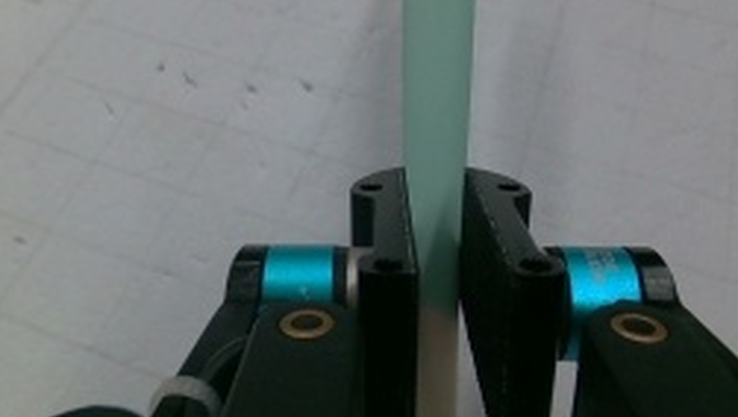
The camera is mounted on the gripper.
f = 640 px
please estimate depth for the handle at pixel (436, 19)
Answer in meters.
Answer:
0.111 m
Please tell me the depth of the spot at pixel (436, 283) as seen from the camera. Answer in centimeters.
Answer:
9.6 cm
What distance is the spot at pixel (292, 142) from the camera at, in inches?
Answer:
6.0 in
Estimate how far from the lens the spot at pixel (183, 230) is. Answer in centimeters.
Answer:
14.0 cm
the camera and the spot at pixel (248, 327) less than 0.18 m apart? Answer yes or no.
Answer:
yes
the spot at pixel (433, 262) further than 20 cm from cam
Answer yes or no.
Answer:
no
